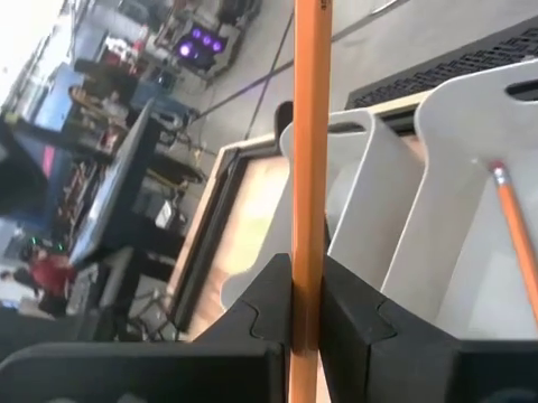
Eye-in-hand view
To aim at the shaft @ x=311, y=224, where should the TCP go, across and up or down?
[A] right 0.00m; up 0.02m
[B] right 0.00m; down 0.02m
A
